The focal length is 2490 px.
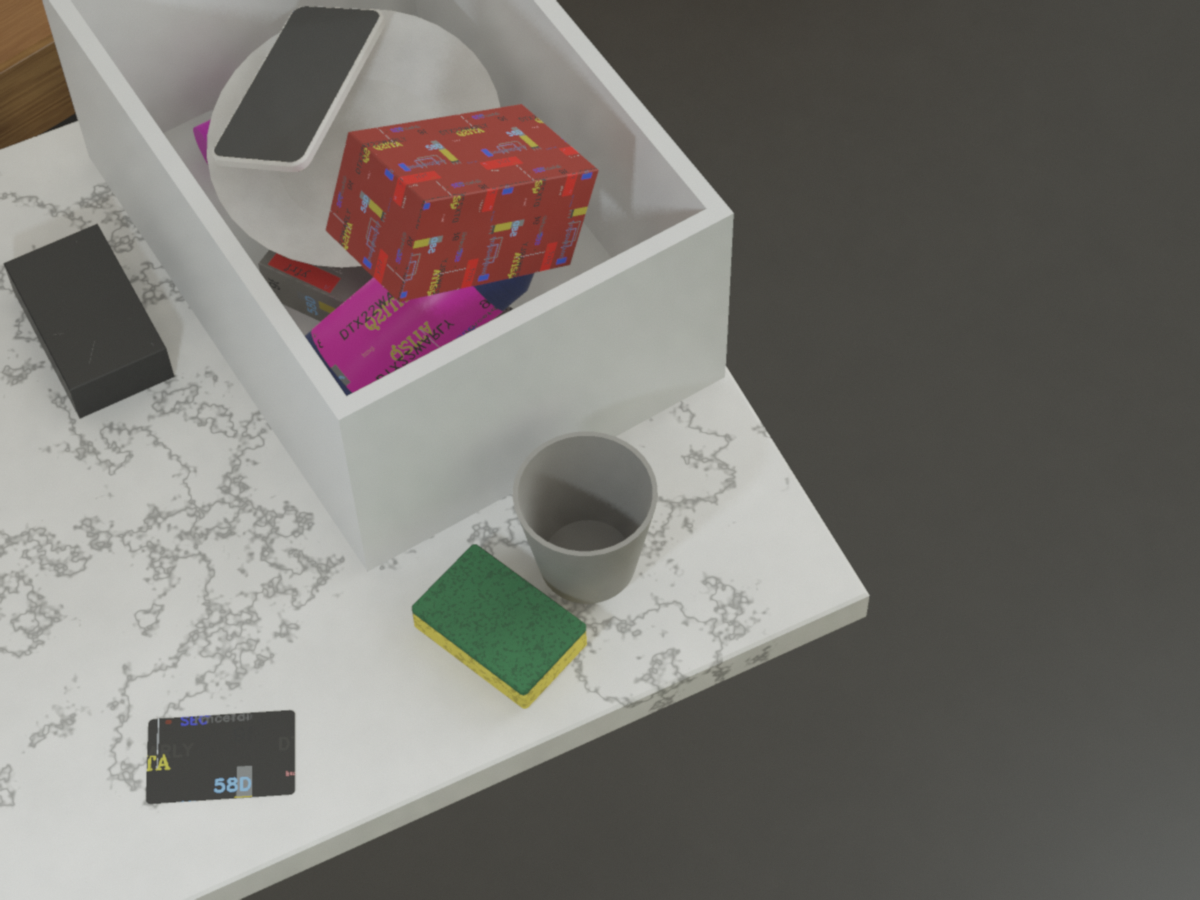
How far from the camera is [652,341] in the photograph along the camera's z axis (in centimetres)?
149.0

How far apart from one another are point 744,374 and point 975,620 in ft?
1.207

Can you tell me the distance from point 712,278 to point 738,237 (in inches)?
49.60

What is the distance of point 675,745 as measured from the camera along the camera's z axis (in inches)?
94.61

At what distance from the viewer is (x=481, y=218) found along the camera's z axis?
1399mm

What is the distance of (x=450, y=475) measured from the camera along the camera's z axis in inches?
58.05

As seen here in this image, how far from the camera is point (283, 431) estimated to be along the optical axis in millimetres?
1528

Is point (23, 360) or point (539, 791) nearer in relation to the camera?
point (23, 360)

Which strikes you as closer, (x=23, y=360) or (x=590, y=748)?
(x=23, y=360)

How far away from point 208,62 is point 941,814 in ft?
3.596

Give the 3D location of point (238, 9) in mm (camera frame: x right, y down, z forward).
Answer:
(-237, -289, 1635)

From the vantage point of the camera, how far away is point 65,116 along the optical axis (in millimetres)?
2813

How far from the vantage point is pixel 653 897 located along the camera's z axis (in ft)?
7.616

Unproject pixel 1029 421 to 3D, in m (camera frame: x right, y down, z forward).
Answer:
(0.447, -0.030, 2.593)

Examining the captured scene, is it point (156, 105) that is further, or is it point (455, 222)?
point (156, 105)

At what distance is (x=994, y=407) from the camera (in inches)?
102.48

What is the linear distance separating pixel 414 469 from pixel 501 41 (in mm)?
323
